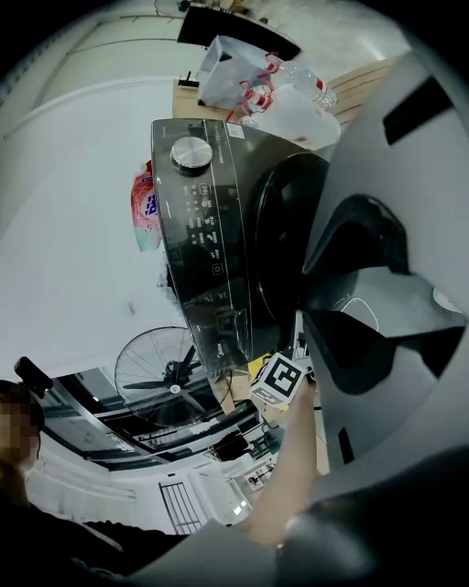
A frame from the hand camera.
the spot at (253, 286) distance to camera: 0.282 m
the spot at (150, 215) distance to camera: 0.302 m
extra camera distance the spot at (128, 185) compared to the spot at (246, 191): 0.387 m
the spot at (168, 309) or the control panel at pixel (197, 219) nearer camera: the control panel at pixel (197, 219)
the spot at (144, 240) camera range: 0.354 m
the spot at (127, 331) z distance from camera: 0.819 m
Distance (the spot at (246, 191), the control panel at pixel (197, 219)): 0.107 m
